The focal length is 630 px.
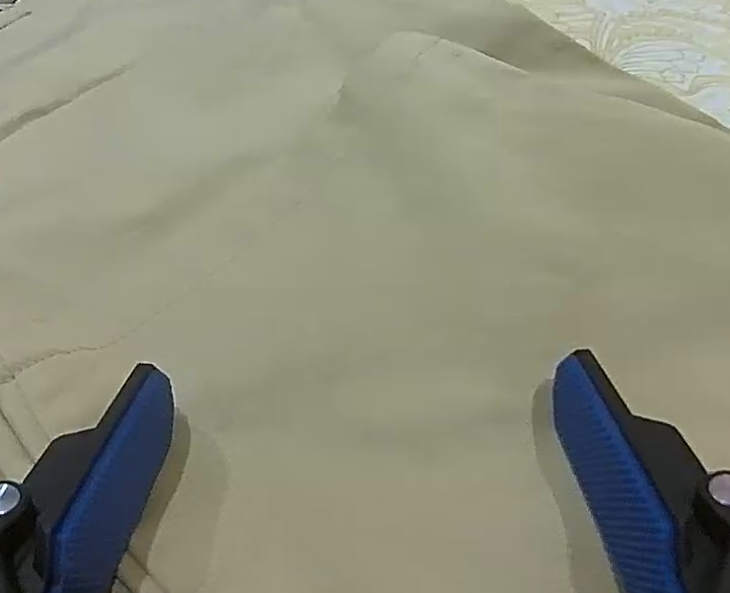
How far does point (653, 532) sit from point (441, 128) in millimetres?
133

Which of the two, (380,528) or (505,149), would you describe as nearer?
(380,528)

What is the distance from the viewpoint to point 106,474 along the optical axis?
0.087m

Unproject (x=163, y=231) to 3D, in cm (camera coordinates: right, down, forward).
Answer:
(-5.6, -1.7, 16.8)

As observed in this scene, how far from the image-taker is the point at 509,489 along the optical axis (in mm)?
109

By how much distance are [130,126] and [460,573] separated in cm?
18.2

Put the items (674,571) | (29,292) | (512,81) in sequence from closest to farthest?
1. (674,571)
2. (29,292)
3. (512,81)

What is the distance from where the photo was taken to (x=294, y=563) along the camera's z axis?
0.105m

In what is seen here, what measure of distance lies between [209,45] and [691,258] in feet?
0.684

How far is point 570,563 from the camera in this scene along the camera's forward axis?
98 millimetres

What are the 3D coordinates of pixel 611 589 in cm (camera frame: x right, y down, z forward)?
(4.1, 5.1, 9.3)

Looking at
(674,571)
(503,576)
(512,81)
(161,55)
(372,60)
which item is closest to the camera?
(674,571)

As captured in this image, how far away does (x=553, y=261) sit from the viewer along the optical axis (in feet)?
0.474

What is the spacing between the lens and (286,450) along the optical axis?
0.121m

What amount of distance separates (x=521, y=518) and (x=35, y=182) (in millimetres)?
178

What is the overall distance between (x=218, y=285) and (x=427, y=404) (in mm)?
61

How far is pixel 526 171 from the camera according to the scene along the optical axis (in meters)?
0.162

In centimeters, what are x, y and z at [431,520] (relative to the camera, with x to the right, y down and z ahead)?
(1.2, 4.0, 10.7)

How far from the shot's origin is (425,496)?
0.363 ft

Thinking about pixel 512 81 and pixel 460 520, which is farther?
pixel 512 81

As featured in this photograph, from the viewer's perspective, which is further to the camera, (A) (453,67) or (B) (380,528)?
(A) (453,67)

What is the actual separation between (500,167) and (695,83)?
0.116 m

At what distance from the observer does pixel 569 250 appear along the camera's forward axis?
0.145 m
